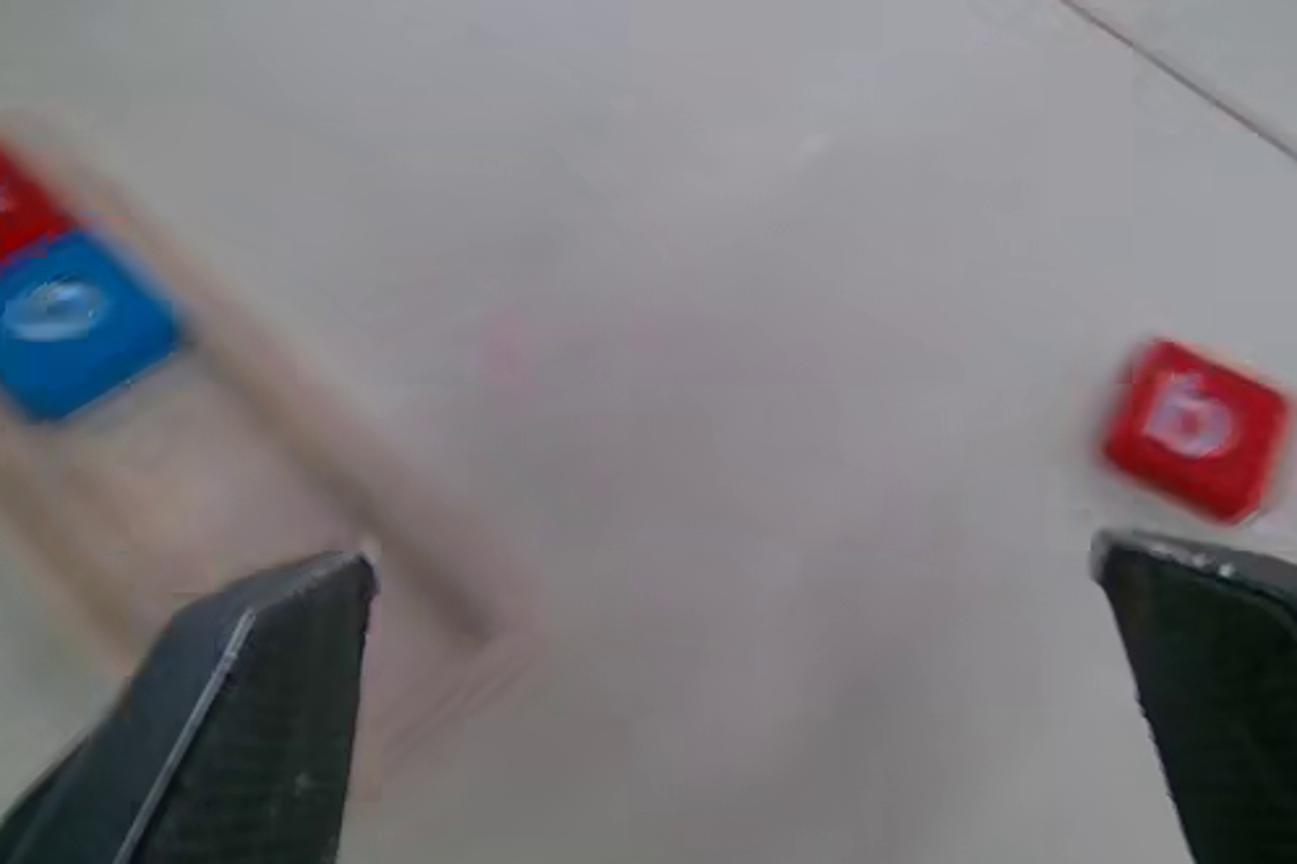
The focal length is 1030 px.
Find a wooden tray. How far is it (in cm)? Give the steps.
Location: (223, 468)
Edges: (39, 575), (268, 335)
Span in the image = sqrt((268 - 39)^2 + (575 - 335)^2) = 332 px
Real span ≈ 6.0 cm
Depth = focal length * real span / span in the image = 1030 * 6.0 / 332 = 18.6 cm
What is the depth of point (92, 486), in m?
0.182
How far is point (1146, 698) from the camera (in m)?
0.095
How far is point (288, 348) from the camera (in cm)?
20.0
